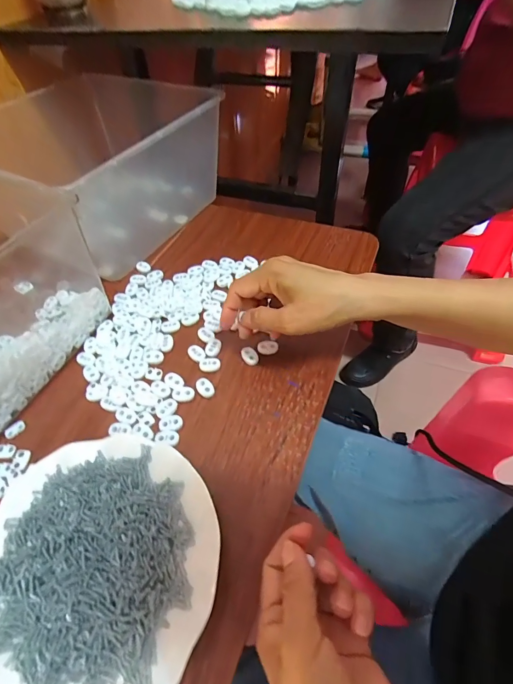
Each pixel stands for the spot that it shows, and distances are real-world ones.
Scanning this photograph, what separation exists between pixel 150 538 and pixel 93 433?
4.76 inches

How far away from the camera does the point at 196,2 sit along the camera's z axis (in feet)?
1.58

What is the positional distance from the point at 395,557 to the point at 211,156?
0.59m

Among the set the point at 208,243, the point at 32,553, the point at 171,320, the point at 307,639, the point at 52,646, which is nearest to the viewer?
the point at 307,639

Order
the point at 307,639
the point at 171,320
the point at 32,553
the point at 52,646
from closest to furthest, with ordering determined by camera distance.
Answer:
the point at 307,639
the point at 52,646
the point at 32,553
the point at 171,320

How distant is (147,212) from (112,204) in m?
0.06

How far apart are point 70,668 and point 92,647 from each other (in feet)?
0.06

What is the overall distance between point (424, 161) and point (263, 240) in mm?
611

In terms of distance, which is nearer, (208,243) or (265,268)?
(265,268)

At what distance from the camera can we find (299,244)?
1.682 ft

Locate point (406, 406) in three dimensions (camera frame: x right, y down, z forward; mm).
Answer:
(375, 164, 869)

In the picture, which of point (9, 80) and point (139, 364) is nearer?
point (139, 364)

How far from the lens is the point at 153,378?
363mm

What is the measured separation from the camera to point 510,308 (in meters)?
0.31

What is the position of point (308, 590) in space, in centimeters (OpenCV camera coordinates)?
(3.2, 15.1, 20.4)

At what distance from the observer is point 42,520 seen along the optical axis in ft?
0.86

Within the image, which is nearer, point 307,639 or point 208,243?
point 307,639

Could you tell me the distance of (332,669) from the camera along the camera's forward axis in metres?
0.17

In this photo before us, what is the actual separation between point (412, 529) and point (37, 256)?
58.2 cm

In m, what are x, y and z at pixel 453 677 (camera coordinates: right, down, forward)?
(0.163, 0.278, 0.278)

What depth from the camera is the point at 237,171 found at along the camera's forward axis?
162.6 centimetres

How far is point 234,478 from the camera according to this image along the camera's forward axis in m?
0.30

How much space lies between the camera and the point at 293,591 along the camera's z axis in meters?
0.21
